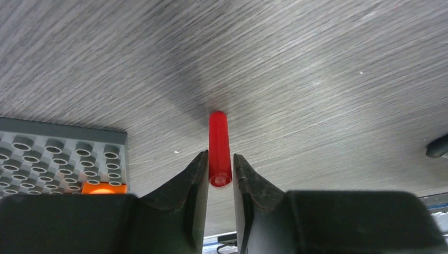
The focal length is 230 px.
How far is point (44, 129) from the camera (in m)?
0.133
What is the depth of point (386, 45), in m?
0.103
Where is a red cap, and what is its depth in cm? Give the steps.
Pixel: (218, 132)
Edges: (208, 148), (229, 148)
Size in the image = 229 - 208 = 21 px
Physical size ≈ 1.1 cm
Depth = focal length * physical size / size in the image = 230 * 1.1 / 21 = 12.0 cm
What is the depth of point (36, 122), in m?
0.133
